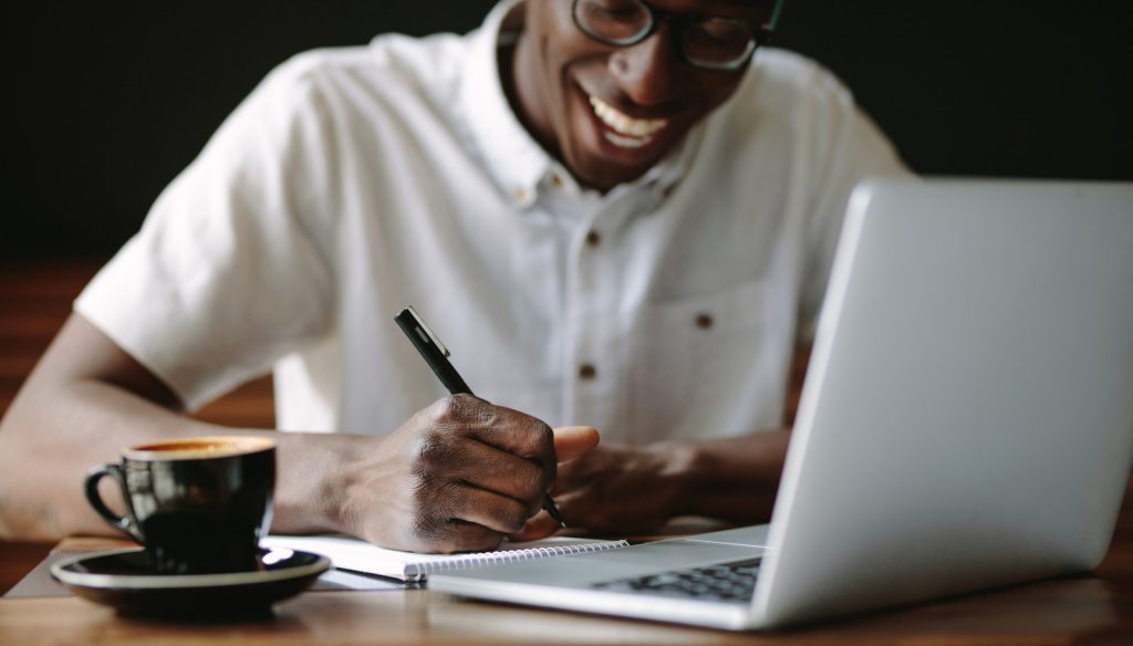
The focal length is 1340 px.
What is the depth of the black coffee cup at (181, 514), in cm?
87.8
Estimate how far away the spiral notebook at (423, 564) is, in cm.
106.7
